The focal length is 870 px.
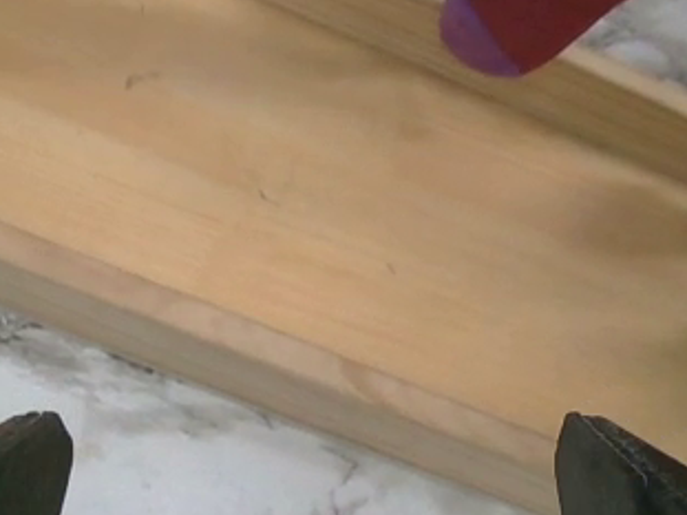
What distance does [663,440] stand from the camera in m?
0.425

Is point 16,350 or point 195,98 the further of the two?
point 195,98

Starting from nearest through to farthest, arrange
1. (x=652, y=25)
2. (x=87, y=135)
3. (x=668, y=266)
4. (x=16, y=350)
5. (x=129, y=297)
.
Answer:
(x=129, y=297) < (x=16, y=350) < (x=87, y=135) < (x=668, y=266) < (x=652, y=25)

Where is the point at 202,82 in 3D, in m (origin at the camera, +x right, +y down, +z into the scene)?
(-0.073, -0.090, 0.458)

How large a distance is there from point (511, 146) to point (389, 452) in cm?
19.3

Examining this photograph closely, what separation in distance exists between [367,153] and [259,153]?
0.057 m

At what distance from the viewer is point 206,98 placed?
1.491ft

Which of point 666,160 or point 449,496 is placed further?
point 666,160

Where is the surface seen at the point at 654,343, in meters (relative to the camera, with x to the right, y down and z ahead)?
(0.163, 0.045, 0.450)

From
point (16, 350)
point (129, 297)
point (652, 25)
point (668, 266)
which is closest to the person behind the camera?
point (129, 297)

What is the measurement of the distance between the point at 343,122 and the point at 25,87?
0.161 metres

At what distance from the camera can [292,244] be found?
1.403 feet

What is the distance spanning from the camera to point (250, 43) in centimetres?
47.7

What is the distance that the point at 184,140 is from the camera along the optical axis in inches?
17.33

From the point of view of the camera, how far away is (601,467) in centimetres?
12.5

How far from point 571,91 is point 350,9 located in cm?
12.8

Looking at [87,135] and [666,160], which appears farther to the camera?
[666,160]

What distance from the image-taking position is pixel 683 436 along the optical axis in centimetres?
42.9

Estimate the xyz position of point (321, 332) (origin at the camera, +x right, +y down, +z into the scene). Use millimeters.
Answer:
(-11, 36, 410)

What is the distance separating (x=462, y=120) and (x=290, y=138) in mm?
99

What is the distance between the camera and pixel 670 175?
0.503 meters

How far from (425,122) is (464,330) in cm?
12.2

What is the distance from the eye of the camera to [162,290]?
1.148 feet
